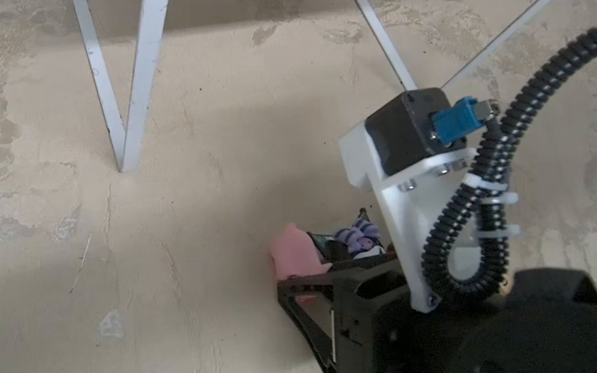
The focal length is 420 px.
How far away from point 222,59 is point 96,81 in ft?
0.375

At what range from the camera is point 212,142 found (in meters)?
0.330

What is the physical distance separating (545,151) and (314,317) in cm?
31.9

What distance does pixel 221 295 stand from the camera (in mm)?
283

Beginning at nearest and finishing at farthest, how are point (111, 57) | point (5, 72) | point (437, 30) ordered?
1. point (5, 72)
2. point (111, 57)
3. point (437, 30)

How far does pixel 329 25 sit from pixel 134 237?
0.283m

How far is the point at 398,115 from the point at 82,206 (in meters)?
0.204

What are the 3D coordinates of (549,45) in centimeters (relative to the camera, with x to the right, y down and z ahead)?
(26.2, -14.4, 56.5)

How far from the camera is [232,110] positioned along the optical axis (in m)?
0.351

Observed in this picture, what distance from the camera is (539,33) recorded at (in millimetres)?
568

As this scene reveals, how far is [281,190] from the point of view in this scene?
0.338m

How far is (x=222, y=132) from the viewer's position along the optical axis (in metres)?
0.338

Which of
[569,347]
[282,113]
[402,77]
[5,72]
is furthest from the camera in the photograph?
[402,77]

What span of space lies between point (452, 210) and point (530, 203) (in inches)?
10.84

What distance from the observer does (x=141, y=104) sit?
22.2cm

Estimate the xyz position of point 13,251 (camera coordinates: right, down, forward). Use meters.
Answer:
(-0.184, 0.039, 0.231)

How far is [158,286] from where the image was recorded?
0.266 meters

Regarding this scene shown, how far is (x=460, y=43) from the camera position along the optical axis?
50.7 cm

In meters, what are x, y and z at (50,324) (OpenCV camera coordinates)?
(-0.153, 0.081, 0.226)

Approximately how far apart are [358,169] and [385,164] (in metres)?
0.015

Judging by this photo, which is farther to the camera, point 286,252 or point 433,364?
point 286,252

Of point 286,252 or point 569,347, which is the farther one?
point 286,252

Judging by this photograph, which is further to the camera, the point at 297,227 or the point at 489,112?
the point at 297,227
